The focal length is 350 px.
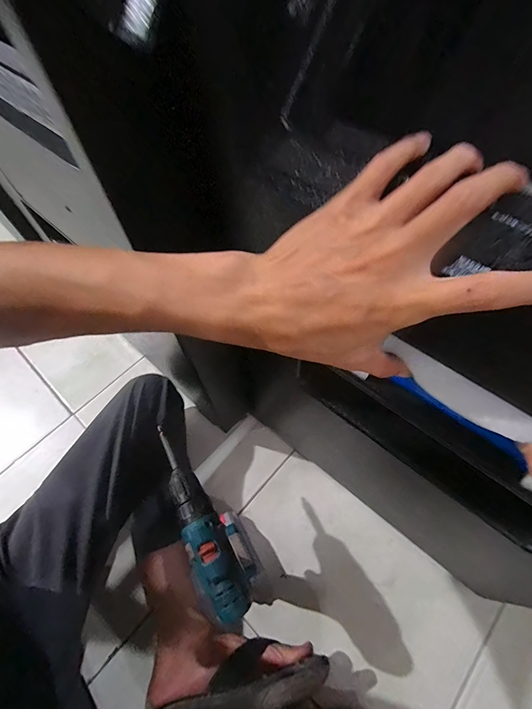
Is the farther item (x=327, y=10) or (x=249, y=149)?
(x=249, y=149)

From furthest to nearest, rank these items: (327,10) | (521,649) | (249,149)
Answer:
(521,649)
(249,149)
(327,10)

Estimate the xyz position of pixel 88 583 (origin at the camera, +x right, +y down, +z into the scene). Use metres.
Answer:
(-0.244, 0.316, 0.480)

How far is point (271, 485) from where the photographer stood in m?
0.65

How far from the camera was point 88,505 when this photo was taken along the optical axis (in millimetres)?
480

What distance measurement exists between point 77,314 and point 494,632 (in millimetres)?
712

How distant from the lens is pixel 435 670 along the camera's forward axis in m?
0.51

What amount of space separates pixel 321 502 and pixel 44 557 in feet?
1.40

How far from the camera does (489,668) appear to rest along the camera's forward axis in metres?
0.50

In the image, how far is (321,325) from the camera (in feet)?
0.63

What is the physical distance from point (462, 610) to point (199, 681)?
1.325ft

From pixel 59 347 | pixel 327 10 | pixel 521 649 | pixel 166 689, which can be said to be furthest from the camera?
pixel 59 347

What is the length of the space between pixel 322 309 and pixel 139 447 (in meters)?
0.47

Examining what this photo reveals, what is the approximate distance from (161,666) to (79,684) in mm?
147

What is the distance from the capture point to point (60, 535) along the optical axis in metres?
0.46

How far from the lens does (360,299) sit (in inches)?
7.12

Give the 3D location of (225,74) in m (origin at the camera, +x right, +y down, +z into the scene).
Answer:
(-0.028, -0.196, 0.244)

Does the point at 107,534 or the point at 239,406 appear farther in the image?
the point at 239,406

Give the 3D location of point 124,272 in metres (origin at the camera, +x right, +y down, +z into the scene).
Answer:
(-0.088, -0.051, 0.217)

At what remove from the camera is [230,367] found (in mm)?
640

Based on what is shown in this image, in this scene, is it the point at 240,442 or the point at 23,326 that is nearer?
the point at 23,326

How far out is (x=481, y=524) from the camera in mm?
506

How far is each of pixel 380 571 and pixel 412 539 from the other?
0.241 ft
